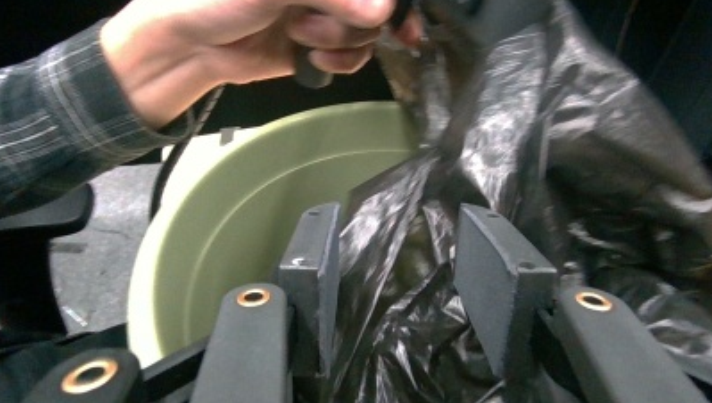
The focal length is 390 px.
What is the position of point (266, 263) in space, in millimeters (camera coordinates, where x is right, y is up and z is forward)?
(-55, -38, 239)

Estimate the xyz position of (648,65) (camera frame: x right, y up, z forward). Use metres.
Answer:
(0.997, 0.465, 1.304)

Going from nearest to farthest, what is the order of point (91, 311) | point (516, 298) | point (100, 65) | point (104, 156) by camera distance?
point (516, 298)
point (100, 65)
point (104, 156)
point (91, 311)

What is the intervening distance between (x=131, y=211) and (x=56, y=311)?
1040mm

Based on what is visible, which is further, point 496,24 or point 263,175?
point 263,175

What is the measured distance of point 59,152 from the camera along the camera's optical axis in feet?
0.79

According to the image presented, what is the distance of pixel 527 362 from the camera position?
76 mm

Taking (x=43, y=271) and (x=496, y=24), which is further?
(x=43, y=271)

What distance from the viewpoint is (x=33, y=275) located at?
468 mm

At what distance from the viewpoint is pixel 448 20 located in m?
0.15

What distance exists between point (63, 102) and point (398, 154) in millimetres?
200

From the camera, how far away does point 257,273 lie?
23.3 cm

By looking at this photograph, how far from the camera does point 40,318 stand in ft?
1.66

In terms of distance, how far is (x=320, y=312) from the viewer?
7.5 cm

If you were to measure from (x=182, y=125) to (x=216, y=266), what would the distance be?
0.11 metres

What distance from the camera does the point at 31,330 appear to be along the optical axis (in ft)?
1.67

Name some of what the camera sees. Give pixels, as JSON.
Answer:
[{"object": "bag", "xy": [402, 330]}]

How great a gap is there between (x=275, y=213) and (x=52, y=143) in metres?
0.14
